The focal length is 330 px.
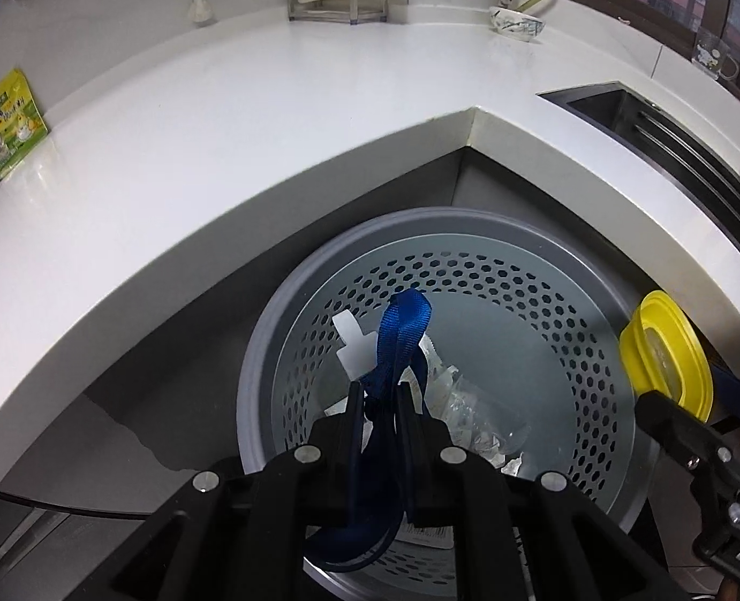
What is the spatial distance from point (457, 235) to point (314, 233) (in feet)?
0.345

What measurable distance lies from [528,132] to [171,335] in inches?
10.05

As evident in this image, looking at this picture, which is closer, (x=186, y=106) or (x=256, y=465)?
(x=256, y=465)

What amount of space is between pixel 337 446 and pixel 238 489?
3.1 cm

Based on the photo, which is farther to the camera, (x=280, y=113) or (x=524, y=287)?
(x=524, y=287)

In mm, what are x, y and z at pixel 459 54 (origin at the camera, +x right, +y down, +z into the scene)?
(102, -290, 296)

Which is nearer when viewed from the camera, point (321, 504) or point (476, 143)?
point (321, 504)

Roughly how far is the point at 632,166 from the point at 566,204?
7.4cm

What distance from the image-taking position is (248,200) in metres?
0.137

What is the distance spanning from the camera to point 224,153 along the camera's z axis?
0.523 ft

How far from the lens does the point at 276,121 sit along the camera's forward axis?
0.590 ft

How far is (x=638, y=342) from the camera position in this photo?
0.333 feet

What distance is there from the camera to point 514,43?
405 mm

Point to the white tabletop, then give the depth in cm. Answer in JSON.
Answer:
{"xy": [251, 127], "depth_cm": 17.7}

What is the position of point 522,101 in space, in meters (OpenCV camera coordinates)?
(0.124, -0.166, 0.214)

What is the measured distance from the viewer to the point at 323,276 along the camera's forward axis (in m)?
0.205

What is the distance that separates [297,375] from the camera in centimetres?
21.5

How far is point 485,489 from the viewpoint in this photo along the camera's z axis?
0.205 ft

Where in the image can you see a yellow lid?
(669,352)

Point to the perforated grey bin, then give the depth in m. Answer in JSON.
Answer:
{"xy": [567, 336], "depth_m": 0.238}

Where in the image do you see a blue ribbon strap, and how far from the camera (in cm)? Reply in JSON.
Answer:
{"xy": [404, 325], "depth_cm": 11.9}
